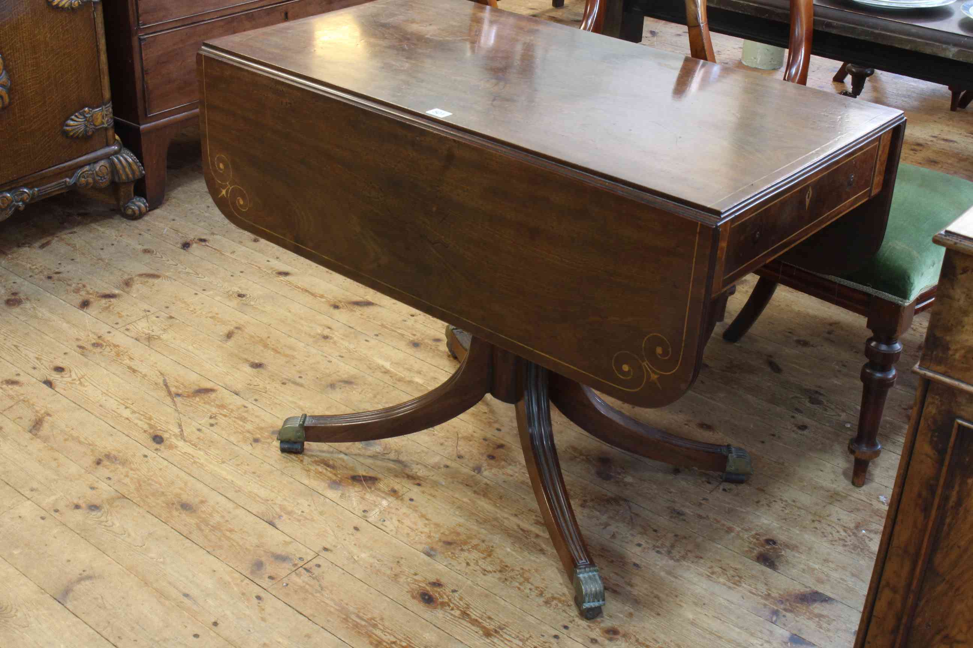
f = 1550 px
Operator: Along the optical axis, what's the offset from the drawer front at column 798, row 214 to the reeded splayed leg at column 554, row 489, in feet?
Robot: Around 1.4 feet.
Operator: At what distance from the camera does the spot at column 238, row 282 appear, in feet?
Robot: Around 11.9 feet.
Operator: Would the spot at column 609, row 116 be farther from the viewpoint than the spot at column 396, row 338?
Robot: No.
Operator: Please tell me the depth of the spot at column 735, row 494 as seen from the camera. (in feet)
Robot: Around 9.6 feet.
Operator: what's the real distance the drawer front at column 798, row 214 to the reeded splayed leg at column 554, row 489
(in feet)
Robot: Around 2.3 feet.
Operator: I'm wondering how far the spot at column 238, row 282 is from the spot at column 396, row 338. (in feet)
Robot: Around 1.5 feet.
